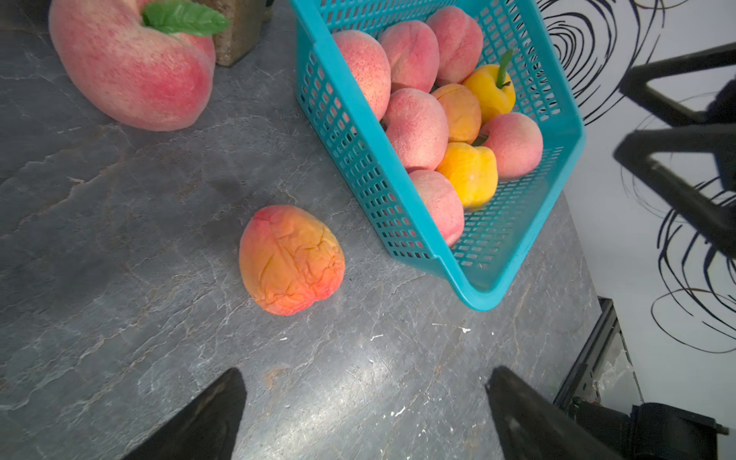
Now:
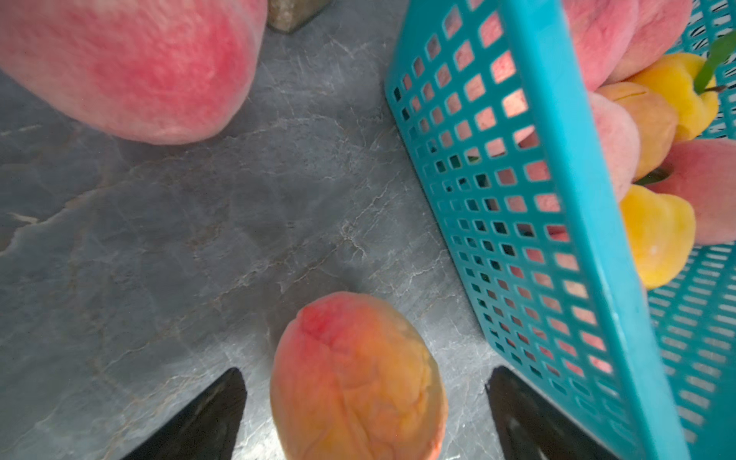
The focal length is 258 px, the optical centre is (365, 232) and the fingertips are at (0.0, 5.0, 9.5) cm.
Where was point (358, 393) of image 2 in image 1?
[285, 238]
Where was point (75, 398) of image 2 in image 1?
[116, 286]
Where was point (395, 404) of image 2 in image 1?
[306, 243]
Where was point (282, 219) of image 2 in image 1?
[237, 179]
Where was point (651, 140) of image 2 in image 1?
[466, 116]
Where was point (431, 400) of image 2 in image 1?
[328, 247]
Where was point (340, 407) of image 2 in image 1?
[276, 246]
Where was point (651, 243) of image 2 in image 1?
[470, 173]
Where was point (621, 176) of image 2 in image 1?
[434, 133]
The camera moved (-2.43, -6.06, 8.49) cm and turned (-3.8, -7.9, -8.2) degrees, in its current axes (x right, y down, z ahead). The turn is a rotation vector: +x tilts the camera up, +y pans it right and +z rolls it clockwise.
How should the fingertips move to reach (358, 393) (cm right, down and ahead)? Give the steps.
Match in image 1: (285, 238)
Lens distortion: small
Without the rotation = (285, 238) rotated by (3.8, 7.9, 8.2) degrees = (324, 212)
Shift in y = 212 − 393 = -181 px
Pixels from centre = 212 − 232 = -20 px
Depth = (focal length × move down − pixels from centre × move ahead) / shift = (258 × (-6.06) − (-20) × 8.49) / (-181) = (-1563.48 − (-169.8)) / (-181) = -1393.68 / (-181) = 7.7 cm
Right of the camera ≈ -0.2 cm
Down from the camera ≈ 4.5 cm
Offset = (right, down, depth) − fingertips = (-0.2, 4.5, 7.7) − (0.0, 5.0, 9.5) = (-0.2, -0.5, -1.8) cm
Would the fingertips close on that exact spot? maybe
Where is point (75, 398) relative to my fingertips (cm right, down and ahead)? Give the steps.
Match in image 1: (116, 286)
Lens distortion: small
Without the rotation = (116, 286) rotated by (3.8, 7.9, 8.2) degrees = (175, 234)
Shift in y = 234 − 398 = -164 px
Pixels from centre = 234 − 232 = 2 px
Depth = (focal length × move down − pixels from centre × move ahead) / shift = (258 × (-6.06) − 2 × 8.49) / (-164) = (-1563.48 − 16.98) / (-164) = -1580.46 / (-164) = 9.6 cm
Right of the camera ≈ -10.9 cm
Down from the camera ≈ 5.8 cm
Offset = (right, down, depth) − fingertips = (-10.9, 5.8, 9.6) − (0.0, 5.0, 9.5) = (-10.9, 0.8, 0.1) cm
Would the fingertips close on that exact spot? no
